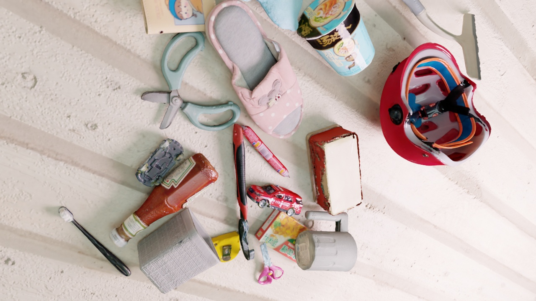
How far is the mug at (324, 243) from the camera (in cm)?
79.6
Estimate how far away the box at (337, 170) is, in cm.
77.5
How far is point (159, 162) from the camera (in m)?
0.627
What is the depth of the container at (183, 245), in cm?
68.3
